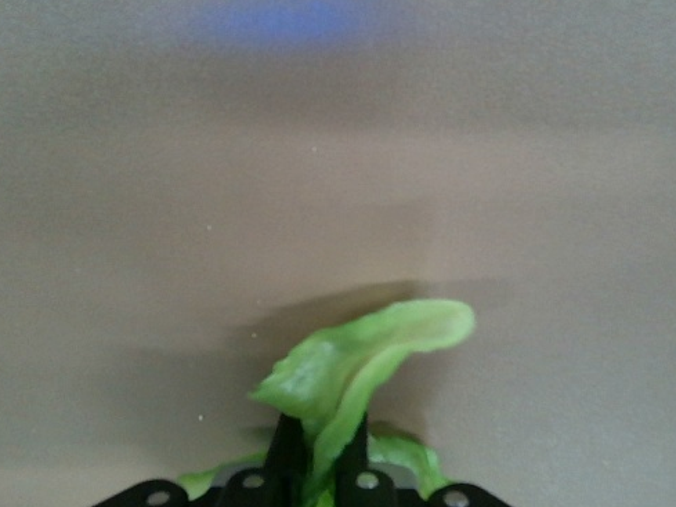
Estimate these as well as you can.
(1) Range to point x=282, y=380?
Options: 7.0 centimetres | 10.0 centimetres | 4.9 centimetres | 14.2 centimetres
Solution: 14.2 centimetres
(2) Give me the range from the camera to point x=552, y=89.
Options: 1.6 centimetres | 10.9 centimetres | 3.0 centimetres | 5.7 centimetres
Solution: 10.9 centimetres
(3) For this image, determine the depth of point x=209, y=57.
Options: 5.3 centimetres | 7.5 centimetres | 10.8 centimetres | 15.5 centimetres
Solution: 10.8 centimetres
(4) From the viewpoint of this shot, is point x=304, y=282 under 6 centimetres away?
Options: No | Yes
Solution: No
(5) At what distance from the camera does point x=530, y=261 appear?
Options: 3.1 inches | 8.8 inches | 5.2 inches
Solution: 5.2 inches
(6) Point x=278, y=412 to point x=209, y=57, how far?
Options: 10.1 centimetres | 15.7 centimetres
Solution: 10.1 centimetres
